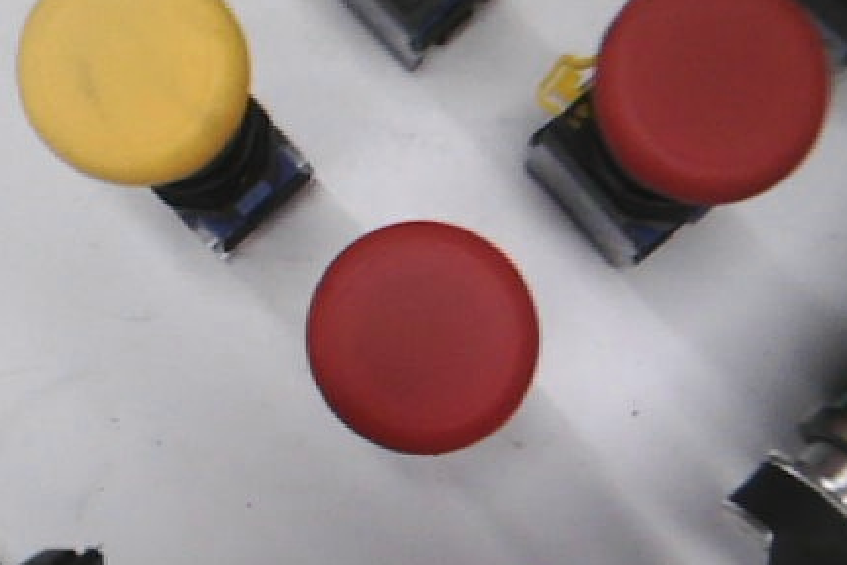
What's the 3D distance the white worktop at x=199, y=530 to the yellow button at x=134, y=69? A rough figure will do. around 0.11 m
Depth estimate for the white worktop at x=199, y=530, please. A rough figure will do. around 0.23 m
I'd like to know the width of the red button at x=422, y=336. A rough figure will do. around 0.04 m
